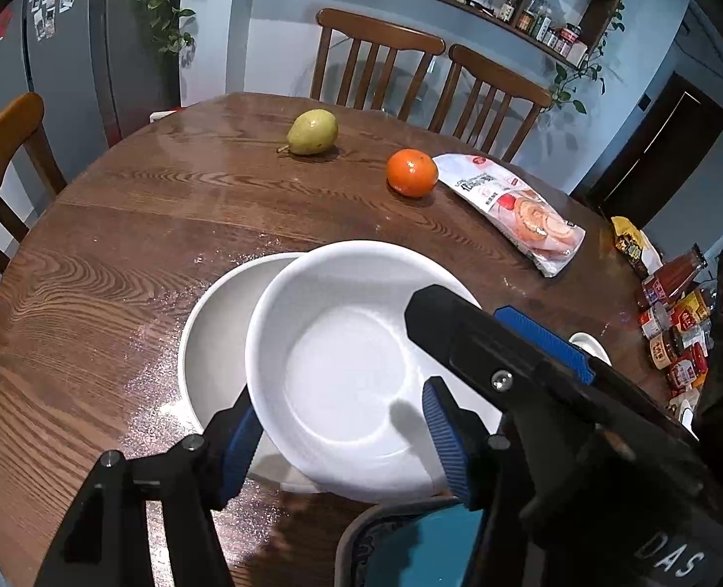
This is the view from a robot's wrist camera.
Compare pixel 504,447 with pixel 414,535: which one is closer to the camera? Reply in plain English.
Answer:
I'd say pixel 504,447.
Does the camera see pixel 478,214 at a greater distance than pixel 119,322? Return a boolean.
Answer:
True
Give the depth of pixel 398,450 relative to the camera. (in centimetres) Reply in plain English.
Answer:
It's roughly 13.3 cm from the lens.
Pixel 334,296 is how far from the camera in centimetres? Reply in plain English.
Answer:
Approximately 15.5 cm.
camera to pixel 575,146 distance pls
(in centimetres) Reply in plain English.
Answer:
The camera is 109.0 cm from pixel 575,146.
